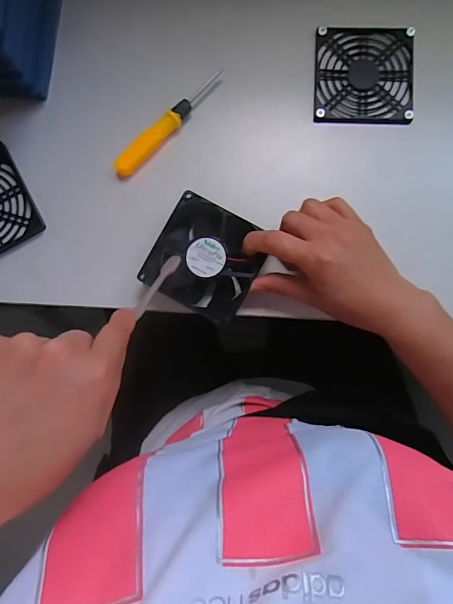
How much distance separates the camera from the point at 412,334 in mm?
327

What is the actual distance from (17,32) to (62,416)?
0.326 meters

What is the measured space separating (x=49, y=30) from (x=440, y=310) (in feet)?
1.448

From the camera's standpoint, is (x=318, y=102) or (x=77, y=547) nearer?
(x=77, y=547)

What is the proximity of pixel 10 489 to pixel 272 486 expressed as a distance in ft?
0.454

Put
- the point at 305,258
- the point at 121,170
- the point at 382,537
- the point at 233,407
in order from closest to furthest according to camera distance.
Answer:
the point at 382,537, the point at 305,258, the point at 121,170, the point at 233,407

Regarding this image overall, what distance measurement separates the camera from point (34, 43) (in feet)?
1.213

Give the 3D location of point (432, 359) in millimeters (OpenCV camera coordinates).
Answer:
(167, 47, 328)

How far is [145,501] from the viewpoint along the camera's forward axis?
9.46 inches

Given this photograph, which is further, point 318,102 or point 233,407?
point 233,407

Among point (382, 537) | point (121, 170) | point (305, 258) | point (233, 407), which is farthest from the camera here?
point (233, 407)

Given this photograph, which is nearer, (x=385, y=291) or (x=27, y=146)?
(x=385, y=291)

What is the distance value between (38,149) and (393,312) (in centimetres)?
35.5

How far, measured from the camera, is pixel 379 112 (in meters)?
0.380

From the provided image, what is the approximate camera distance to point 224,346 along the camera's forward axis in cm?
70.6

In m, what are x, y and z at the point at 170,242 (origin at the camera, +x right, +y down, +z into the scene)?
(-0.053, -0.056, 0.382)

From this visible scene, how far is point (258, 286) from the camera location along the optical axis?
0.352m

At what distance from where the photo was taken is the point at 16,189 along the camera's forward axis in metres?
0.393

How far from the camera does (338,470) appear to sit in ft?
0.789

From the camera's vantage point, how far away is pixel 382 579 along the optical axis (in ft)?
0.639

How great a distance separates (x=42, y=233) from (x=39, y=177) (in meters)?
0.053

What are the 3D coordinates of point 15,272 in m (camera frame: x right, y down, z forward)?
(-0.202, -0.028, 0.386)

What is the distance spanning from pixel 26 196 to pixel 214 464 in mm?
305
